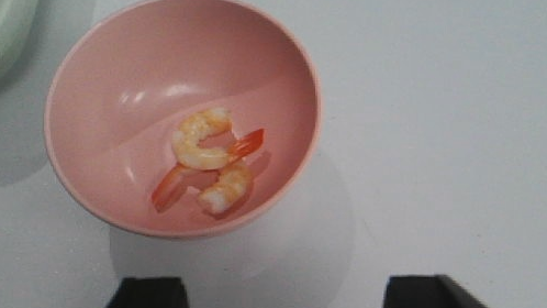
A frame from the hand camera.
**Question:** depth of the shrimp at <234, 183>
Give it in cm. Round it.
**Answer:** 29 centimetres.

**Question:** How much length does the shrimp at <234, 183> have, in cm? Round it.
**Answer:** It comes to about 3 centimetres.

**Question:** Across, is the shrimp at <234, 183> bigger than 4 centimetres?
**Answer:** no

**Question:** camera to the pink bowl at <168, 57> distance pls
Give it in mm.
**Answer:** Roughly 311 millimetres.

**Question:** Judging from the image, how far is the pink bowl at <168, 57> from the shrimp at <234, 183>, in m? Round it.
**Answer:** About 0.08 metres apart.

